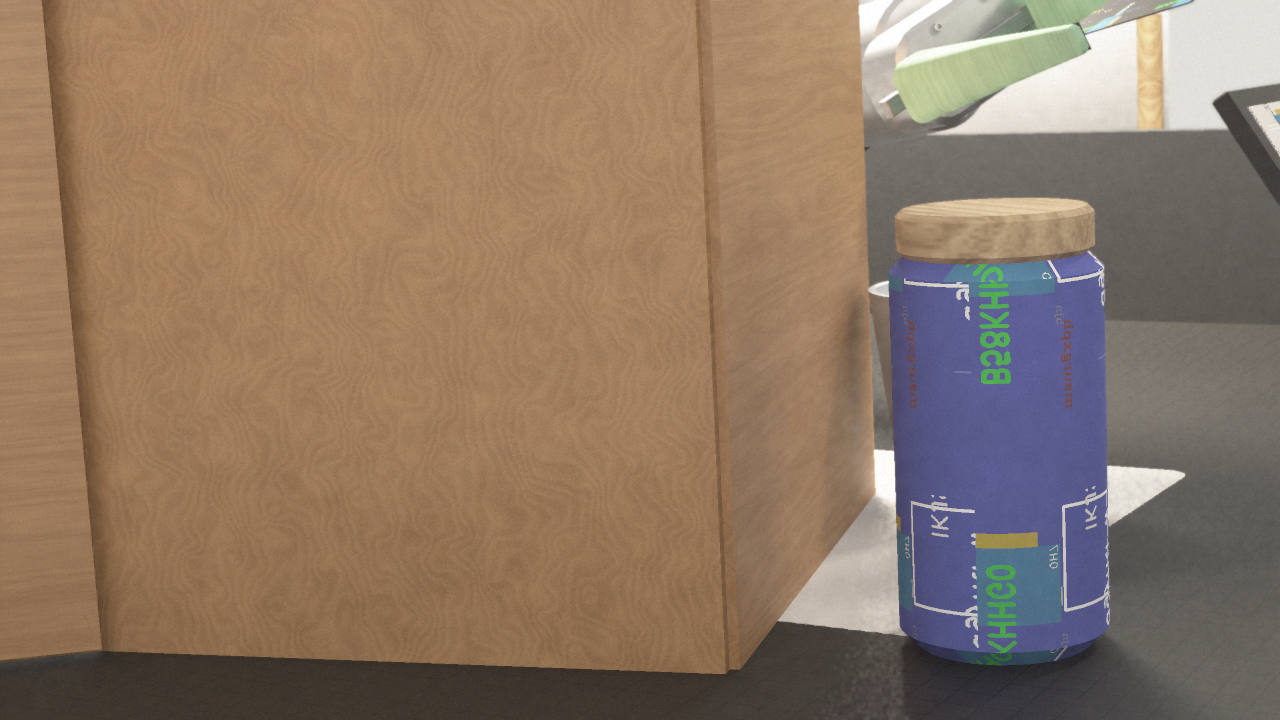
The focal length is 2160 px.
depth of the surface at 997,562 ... 26.9 in
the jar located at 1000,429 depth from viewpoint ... 26.6 in
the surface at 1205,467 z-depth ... 38.0 in
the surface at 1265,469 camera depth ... 37.6 in
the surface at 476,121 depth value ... 27.2 in
